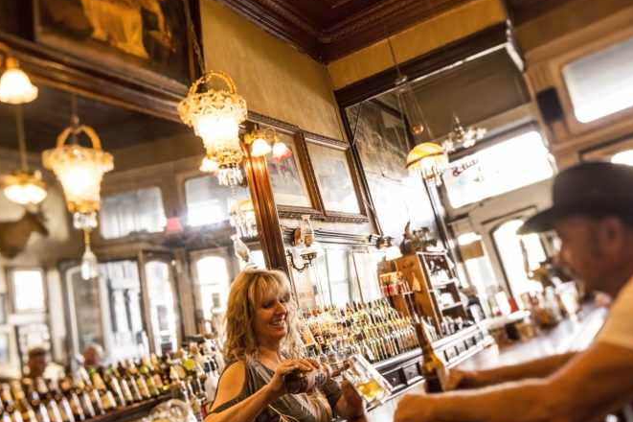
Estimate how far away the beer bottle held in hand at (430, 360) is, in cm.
182.1
